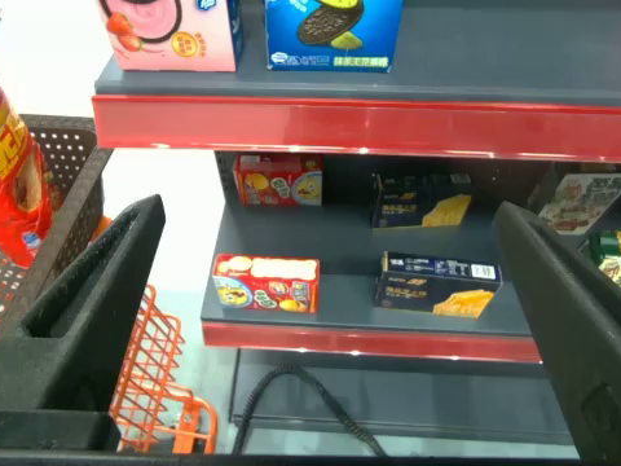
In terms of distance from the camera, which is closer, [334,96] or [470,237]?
[334,96]

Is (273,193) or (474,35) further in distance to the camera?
(273,193)

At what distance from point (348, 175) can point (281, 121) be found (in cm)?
43.5

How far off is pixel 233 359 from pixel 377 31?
0.80m

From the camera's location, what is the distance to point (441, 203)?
26.85 inches

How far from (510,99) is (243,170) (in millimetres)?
439

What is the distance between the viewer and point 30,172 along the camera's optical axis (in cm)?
29.6

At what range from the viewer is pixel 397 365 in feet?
3.08

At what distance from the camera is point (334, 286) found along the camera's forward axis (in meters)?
0.64

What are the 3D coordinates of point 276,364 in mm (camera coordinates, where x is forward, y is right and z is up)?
(921, -75, -286)

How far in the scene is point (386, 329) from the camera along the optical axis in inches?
24.00

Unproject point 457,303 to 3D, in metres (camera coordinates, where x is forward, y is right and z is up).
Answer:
(0.609, 0.208, -0.100)

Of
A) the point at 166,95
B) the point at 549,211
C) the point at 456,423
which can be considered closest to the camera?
the point at 166,95

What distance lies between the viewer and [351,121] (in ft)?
0.96

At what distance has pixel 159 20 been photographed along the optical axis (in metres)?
0.27

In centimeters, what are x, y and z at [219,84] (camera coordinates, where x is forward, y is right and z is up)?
(28.3, -6.1, 9.9)

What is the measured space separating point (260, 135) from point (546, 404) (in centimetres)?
89.5

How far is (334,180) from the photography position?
2.375 feet

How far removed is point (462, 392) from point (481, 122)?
75.6cm

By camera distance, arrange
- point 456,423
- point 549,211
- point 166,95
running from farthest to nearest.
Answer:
point 456,423, point 549,211, point 166,95

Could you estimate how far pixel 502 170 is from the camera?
68.7 cm

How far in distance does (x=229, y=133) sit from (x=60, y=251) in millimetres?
141

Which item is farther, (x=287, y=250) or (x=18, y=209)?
(x=287, y=250)
